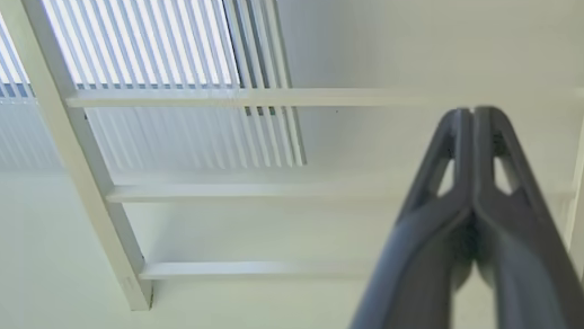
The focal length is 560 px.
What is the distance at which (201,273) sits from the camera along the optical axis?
46.66 inches

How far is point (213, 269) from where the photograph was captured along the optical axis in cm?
118.1

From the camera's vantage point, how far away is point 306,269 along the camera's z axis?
1148mm

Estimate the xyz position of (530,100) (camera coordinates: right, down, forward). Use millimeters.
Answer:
(401, -103, 885)

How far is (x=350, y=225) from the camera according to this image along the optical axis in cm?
115.3

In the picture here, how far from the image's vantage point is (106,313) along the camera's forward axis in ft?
3.99

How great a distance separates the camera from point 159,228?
4.092ft

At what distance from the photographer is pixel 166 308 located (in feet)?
3.93

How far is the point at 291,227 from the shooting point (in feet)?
3.88

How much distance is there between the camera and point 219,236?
3.979 feet

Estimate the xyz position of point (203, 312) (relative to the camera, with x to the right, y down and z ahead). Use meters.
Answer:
(-0.155, 0.275, 1.179)

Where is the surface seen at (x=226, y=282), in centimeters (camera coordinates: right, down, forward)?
(-11.8, 22.4, 119.4)
